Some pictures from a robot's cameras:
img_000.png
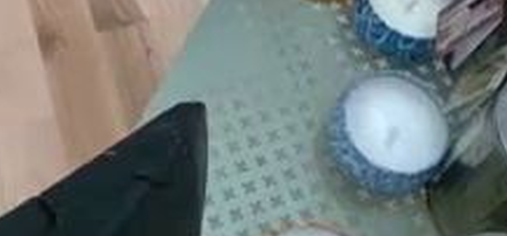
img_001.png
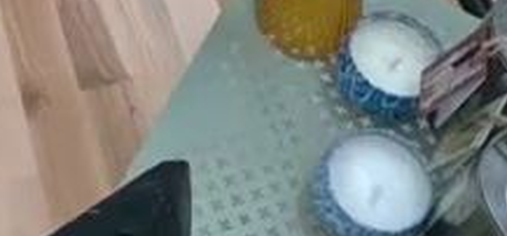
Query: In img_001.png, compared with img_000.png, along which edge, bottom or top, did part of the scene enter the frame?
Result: top
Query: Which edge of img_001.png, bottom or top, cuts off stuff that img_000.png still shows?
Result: bottom
